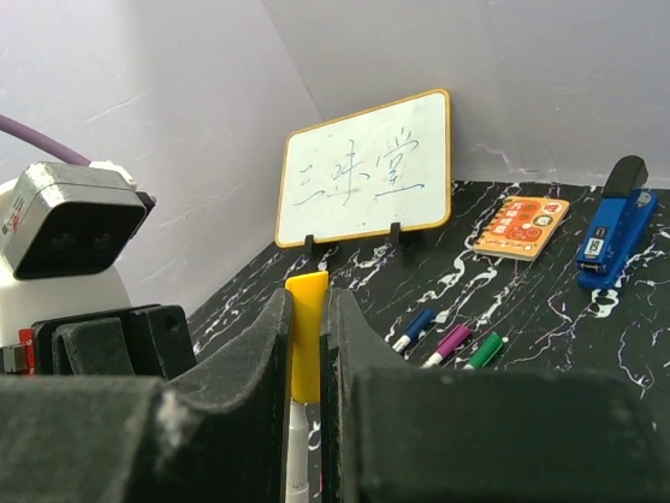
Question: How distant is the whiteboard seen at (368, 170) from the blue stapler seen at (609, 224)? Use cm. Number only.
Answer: 35

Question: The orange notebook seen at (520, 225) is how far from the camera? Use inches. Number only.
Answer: 22

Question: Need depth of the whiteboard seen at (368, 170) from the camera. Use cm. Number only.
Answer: 71

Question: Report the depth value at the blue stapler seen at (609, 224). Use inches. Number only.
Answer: 18

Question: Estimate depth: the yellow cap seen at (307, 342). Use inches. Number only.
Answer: 6

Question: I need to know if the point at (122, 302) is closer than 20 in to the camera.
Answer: Yes.

